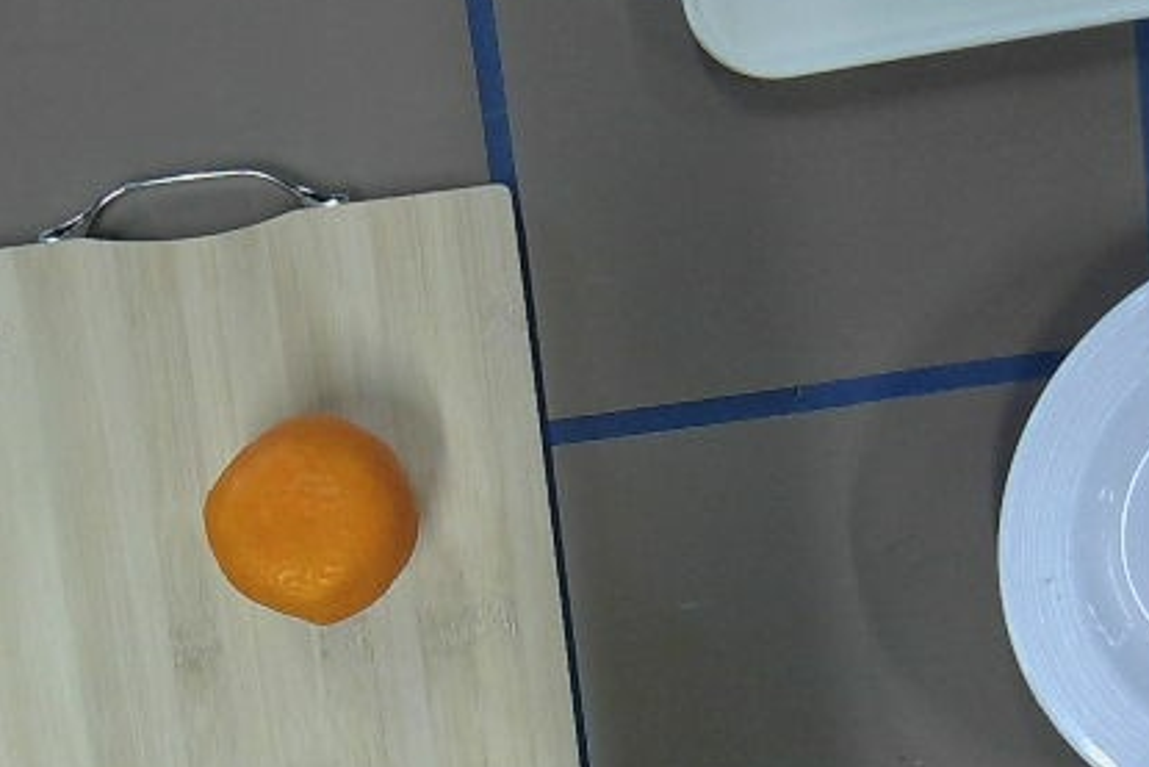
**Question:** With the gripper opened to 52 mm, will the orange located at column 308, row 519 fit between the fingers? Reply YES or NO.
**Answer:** NO

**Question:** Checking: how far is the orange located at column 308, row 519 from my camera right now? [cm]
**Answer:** 42.9

